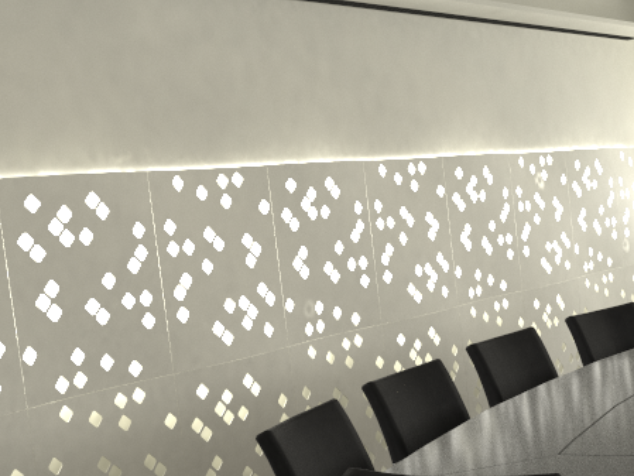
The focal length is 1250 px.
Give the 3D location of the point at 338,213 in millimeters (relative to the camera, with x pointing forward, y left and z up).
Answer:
(4799, -82, 90)

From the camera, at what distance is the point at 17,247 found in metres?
3.59

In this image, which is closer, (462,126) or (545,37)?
(462,126)

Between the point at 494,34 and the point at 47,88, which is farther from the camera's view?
the point at 494,34

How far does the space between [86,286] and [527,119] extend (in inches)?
121

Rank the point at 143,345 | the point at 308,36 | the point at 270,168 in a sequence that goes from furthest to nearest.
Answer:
the point at 308,36, the point at 270,168, the point at 143,345

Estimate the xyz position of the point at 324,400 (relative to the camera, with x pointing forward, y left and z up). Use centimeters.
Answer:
(465, -3, -61)

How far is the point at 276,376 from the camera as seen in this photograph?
442 centimetres

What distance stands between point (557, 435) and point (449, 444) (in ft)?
0.79

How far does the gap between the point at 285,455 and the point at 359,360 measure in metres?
2.20

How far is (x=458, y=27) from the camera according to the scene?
5758mm

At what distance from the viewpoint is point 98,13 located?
401cm

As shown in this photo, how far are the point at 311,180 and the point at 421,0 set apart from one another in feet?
3.17

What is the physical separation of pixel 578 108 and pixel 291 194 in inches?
104

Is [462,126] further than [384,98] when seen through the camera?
Yes

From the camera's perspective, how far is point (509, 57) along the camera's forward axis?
612cm

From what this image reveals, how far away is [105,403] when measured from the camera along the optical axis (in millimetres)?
3819

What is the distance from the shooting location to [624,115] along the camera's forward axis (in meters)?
7.17

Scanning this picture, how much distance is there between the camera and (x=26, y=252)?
3612 mm

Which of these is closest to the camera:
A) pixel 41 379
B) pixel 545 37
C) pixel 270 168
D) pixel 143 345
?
pixel 41 379

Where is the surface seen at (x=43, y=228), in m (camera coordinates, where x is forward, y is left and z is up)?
(3.66, 0.79, 0.03)

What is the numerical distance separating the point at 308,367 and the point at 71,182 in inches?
49.9

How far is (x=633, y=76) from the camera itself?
7305 millimetres
